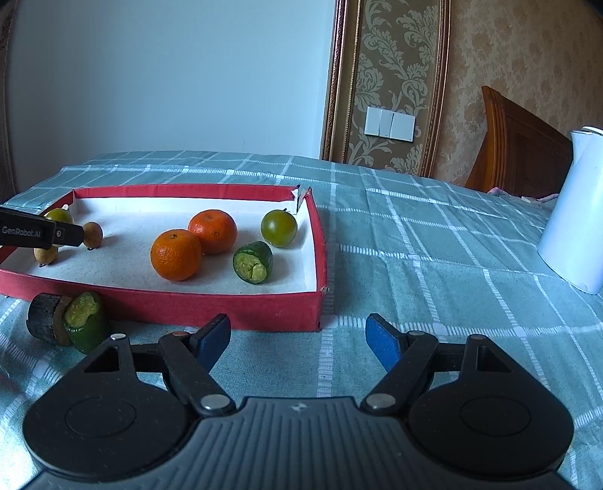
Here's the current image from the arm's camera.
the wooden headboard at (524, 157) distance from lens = 852 mm
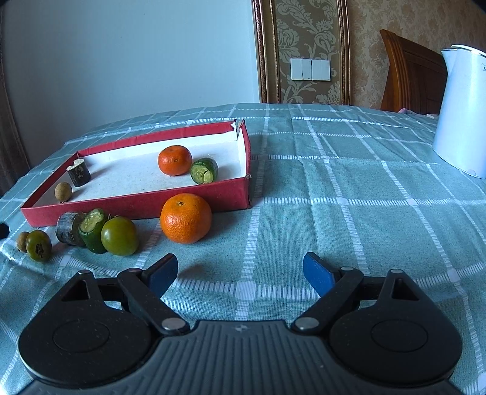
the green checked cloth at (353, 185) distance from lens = 240 mm
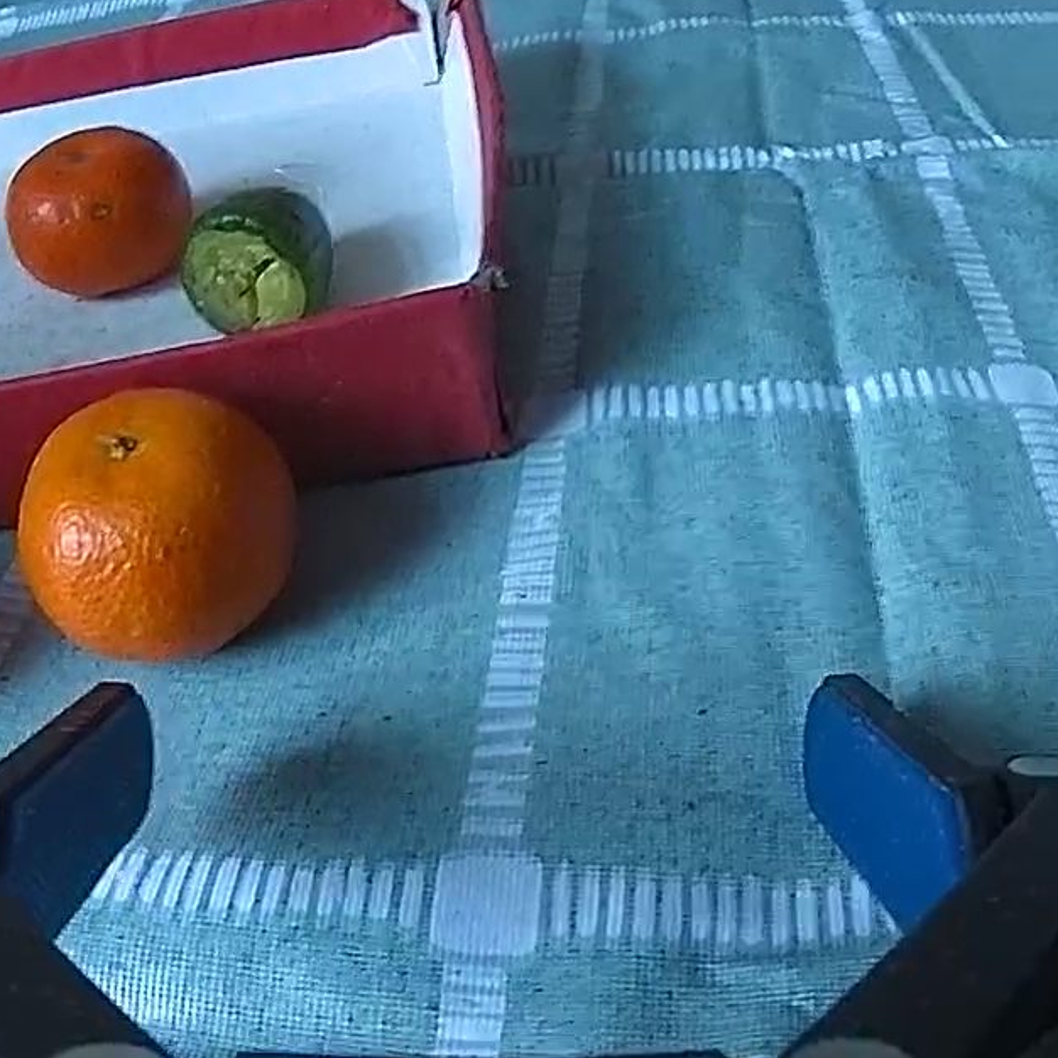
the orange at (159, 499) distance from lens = 176 mm
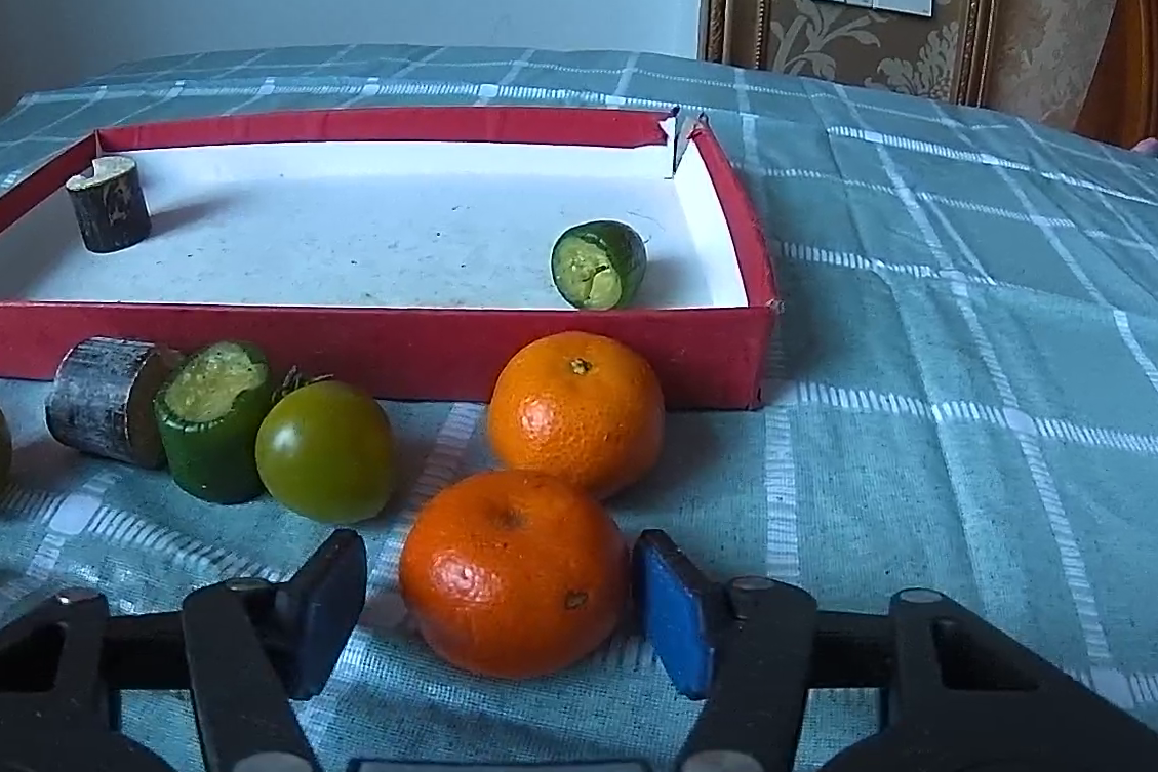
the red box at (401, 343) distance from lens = 211 mm
